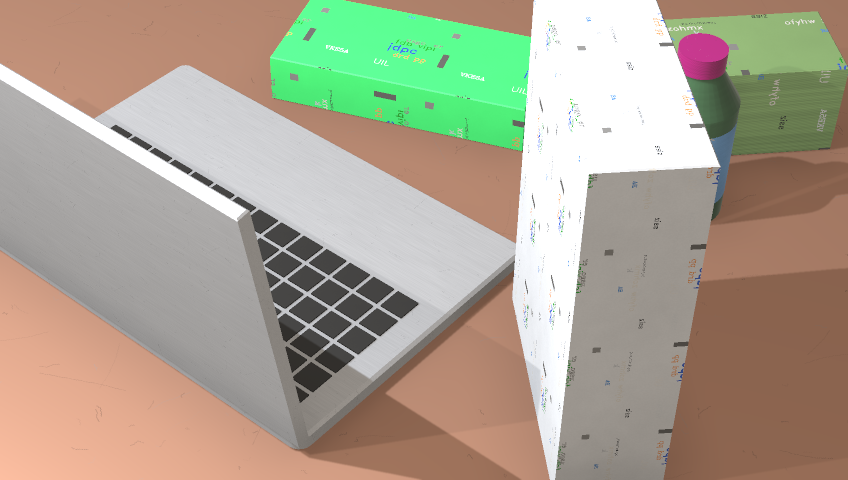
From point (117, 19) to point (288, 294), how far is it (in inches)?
13.33

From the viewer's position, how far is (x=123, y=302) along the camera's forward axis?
87.0 centimetres

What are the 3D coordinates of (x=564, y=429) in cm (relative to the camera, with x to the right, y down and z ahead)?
(7.1, 9.6, 78.8)

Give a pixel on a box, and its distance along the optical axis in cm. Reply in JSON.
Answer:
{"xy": [406, 71], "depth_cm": 104.7}

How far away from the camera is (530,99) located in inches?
32.36

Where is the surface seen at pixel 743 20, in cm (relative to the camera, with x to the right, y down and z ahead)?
(21.4, -14.7, 104.0)

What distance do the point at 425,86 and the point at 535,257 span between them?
9.26 inches

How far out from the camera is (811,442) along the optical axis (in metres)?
0.854

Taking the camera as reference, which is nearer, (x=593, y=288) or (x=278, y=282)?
(x=593, y=288)

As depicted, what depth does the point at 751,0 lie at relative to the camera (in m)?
1.181

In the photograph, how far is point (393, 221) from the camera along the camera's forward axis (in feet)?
3.176

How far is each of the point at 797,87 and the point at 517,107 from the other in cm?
18.2

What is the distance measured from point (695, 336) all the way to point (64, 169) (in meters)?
0.376

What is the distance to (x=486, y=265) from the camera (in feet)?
3.082

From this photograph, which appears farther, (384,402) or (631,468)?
(384,402)

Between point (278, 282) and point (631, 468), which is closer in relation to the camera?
point (631, 468)

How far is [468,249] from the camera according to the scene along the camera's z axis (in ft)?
3.116

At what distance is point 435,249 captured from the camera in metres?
0.949
